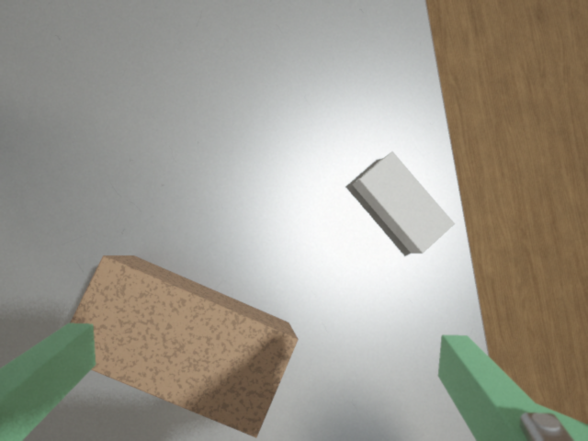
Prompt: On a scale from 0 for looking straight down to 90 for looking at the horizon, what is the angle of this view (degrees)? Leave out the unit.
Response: 7

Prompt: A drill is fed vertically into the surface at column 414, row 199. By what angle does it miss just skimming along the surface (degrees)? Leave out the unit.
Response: 90

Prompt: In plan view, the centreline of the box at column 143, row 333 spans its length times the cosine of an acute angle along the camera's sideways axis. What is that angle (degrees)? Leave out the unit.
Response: 24

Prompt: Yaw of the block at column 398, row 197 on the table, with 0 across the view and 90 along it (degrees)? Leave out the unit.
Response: 49

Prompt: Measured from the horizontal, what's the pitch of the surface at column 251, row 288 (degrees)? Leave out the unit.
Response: 0

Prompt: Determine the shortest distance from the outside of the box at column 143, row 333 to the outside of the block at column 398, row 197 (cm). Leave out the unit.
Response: 10.1

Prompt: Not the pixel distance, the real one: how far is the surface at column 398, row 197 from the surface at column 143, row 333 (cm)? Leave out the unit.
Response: 18.4

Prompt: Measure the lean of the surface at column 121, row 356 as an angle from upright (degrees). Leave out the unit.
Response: 90

